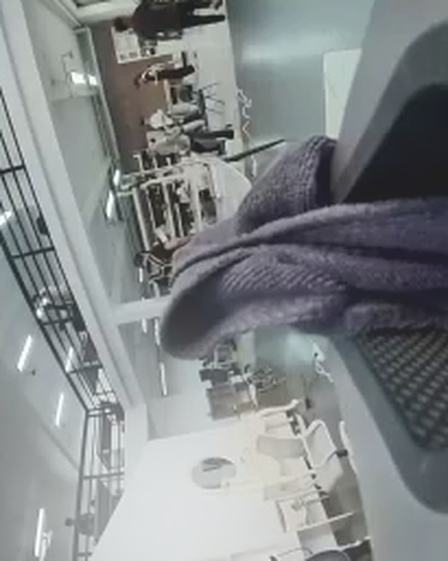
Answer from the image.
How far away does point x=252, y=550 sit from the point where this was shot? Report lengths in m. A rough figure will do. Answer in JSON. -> {"value_m": 3.0}
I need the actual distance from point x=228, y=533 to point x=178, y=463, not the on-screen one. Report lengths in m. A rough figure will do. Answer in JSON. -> {"value_m": 1.2}
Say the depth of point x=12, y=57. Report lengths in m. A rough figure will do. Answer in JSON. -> {"value_m": 2.8}
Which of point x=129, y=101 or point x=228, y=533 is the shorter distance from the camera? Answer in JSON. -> {"value": "point x=228, y=533"}
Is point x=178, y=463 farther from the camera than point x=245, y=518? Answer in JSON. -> {"value": true}
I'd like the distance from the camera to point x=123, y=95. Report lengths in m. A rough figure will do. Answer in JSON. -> {"value_m": 6.3}
